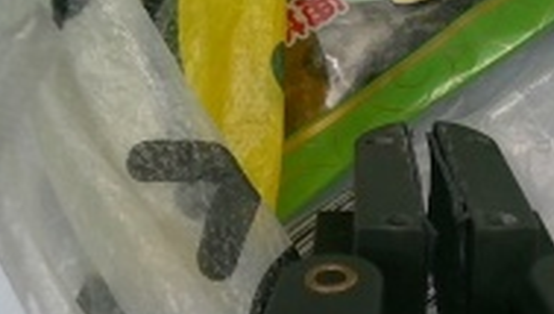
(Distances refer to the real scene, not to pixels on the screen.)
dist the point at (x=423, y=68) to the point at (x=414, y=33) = 9 millimetres
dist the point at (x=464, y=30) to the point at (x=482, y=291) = 73 millimetres
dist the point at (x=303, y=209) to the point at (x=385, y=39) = 44 millimetres
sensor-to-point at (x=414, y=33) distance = 135 millimetres
